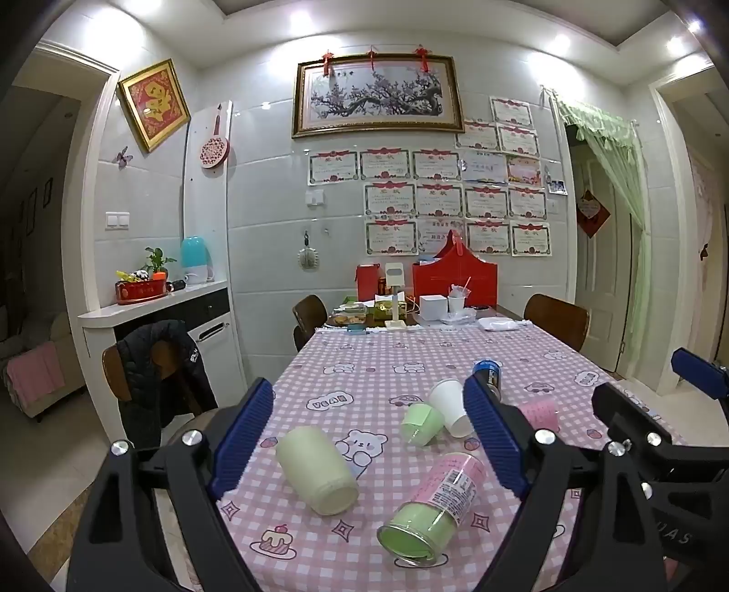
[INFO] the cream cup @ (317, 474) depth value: 26.3 centimeters
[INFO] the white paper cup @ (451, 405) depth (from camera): 41.2 centimeters
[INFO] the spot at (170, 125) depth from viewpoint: 115.3 centimeters
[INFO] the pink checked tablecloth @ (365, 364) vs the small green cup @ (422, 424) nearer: the small green cup
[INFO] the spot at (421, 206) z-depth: 141.1 centimeters
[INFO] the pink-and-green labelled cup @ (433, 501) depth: 21.5 centimeters
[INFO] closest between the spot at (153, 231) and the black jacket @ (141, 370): the black jacket @ (141, 370)
